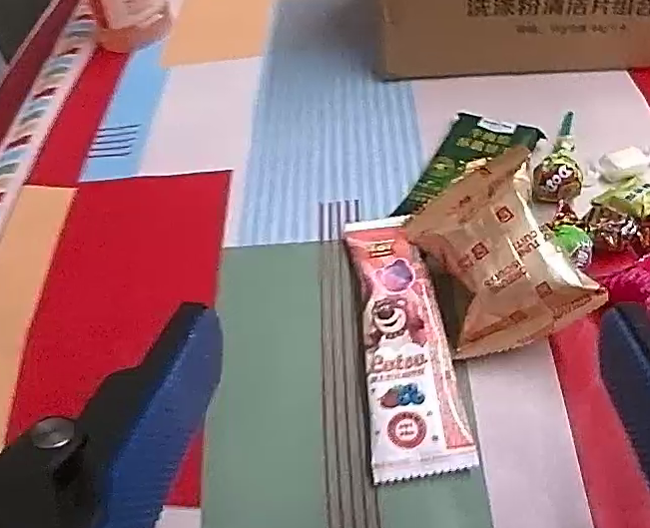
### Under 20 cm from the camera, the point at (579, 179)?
No

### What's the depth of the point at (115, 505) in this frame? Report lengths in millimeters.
76 mm

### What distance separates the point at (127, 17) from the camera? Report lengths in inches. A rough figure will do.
16 in

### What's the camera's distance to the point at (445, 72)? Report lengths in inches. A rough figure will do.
14 in

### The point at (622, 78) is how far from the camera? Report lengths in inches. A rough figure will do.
14 in

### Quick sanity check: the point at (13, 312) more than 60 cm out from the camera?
No

